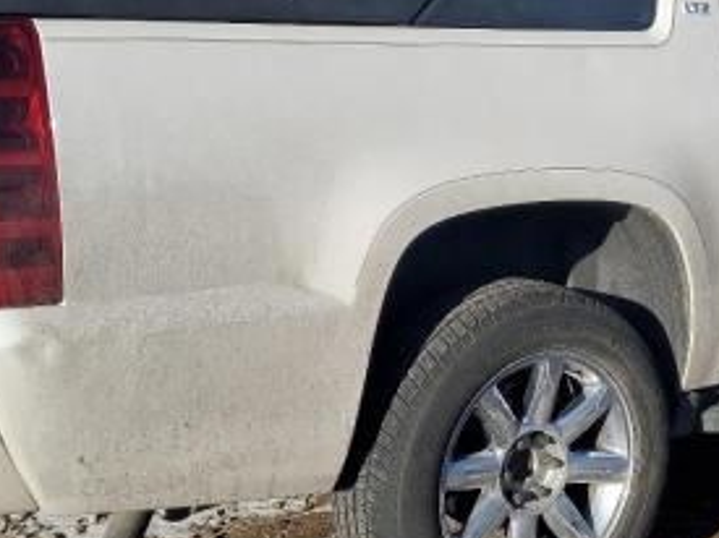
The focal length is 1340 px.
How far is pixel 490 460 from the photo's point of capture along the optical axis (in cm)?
302

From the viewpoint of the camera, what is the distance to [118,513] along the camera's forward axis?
9.28 feet

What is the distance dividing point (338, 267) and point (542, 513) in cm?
85

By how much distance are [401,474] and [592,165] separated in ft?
2.63

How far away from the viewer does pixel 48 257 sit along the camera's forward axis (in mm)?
2480

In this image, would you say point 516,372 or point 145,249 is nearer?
point 145,249

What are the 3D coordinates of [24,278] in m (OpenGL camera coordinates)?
(-0.59, -0.02, -2.48)

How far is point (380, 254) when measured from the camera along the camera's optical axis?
8.97ft

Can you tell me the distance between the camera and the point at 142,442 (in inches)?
104

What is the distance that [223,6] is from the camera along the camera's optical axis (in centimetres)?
260

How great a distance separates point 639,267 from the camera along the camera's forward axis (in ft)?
10.7

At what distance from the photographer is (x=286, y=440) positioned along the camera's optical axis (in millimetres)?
2744

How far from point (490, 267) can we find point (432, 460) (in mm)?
549

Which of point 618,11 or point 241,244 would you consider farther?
point 618,11

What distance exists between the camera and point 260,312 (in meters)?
2.65

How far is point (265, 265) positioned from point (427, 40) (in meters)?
0.60

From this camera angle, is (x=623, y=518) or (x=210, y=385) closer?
(x=210, y=385)

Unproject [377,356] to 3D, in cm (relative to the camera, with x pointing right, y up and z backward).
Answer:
(4, -19, -296)

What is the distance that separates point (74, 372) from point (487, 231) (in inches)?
41.8

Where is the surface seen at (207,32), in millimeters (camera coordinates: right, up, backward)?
(-282, 445, -2565)

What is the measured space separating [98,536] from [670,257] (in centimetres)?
156
